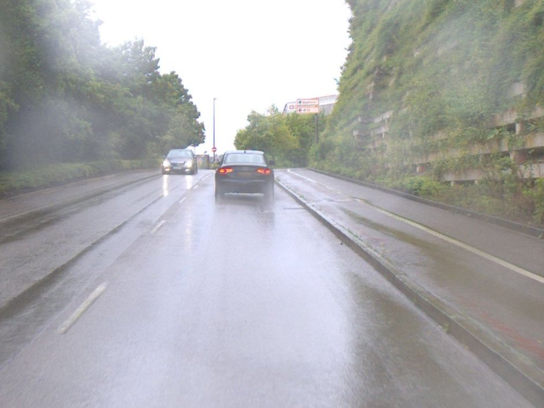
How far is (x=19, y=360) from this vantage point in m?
6.59

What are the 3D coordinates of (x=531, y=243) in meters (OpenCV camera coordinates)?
(3.61, 0.52, 13.07)

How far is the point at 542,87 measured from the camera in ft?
59.3

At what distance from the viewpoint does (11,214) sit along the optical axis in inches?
790

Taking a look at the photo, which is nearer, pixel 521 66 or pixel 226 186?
pixel 521 66

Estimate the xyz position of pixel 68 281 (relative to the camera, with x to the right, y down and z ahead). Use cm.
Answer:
(-224, 81, 1027)

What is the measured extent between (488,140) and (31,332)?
15.8 meters

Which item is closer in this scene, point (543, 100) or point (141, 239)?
point (141, 239)

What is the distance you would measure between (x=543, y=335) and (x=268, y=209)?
1975 cm

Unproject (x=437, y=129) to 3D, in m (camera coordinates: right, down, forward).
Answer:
(4.83, -2.10, 27.20)

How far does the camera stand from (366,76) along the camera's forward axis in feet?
157

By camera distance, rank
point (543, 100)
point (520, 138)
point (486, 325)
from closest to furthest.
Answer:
point (486, 325)
point (543, 100)
point (520, 138)

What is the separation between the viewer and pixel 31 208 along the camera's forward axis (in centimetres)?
2201

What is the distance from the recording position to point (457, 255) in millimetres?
11982

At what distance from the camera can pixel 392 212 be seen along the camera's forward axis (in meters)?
19.5

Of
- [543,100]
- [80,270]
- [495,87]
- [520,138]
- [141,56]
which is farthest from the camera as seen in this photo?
[141,56]

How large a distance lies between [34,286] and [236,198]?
16.5 metres

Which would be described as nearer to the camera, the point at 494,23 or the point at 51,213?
the point at 51,213

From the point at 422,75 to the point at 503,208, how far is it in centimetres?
1353

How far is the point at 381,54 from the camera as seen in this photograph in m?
46.2

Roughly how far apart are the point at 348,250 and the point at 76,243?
414 centimetres

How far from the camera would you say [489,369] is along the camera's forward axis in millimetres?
6607

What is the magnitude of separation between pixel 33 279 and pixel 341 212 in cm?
1012
